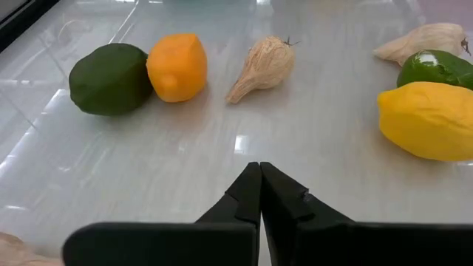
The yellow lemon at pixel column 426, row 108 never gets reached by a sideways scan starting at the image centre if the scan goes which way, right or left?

left

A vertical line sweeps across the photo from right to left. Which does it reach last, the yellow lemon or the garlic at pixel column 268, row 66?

the garlic

